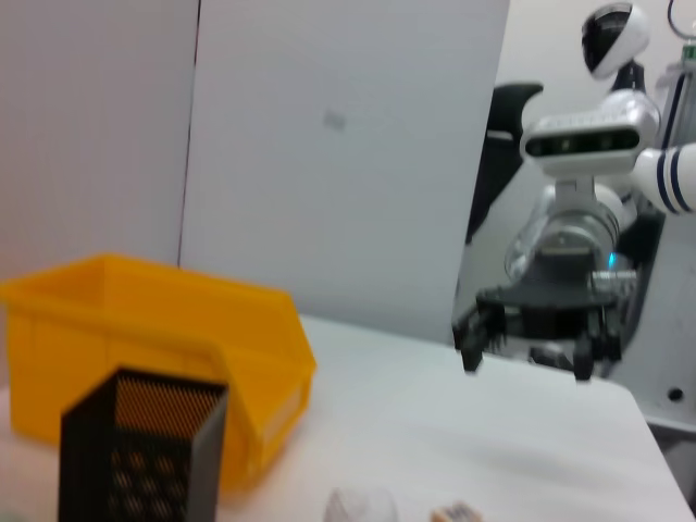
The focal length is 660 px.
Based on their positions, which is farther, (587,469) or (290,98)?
(290,98)

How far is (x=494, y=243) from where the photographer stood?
2.579m

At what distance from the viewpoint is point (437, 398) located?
692mm

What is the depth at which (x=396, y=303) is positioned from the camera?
92.1cm

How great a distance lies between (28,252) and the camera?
59.5 centimetres

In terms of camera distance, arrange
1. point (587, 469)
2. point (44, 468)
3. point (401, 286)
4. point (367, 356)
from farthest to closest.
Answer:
point (401, 286) → point (367, 356) → point (587, 469) → point (44, 468)

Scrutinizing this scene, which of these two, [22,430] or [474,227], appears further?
[474,227]

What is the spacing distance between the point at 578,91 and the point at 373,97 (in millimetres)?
1808

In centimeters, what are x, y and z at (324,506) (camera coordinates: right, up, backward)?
(-1.2, -17.6, -48.3)

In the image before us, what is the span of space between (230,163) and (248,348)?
1.281 feet

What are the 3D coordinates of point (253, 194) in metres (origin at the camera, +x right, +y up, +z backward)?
(-0.119, 0.096, -0.909)

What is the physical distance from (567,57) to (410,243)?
71.21 inches

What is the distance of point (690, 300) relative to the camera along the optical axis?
1839 mm

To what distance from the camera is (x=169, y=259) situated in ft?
2.980

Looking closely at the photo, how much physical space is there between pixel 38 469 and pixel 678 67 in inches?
77.05

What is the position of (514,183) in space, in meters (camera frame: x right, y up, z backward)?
(0.658, 0.306, -2.512)

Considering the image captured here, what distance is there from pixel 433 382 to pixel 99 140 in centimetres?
43.5

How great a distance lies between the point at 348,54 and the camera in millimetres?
850

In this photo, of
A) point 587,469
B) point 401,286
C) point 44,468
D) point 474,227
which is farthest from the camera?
point 474,227

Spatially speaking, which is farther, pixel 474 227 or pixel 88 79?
pixel 474 227

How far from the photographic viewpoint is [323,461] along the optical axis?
0.541m

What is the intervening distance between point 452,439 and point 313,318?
0.327m

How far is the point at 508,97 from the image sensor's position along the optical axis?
2.401 m
